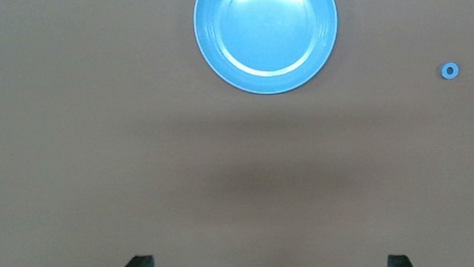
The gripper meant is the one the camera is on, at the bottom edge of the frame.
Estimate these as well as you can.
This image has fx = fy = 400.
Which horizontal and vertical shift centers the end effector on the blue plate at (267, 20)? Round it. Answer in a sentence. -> To center the blue plate at (267, 20) on the tool axis, the gripper moves 3 cm left and 16 cm up.
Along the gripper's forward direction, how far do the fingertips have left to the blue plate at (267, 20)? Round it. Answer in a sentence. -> The remaining forward travel before the fingers are even with the blue plate at (267, 20) is 41 cm.
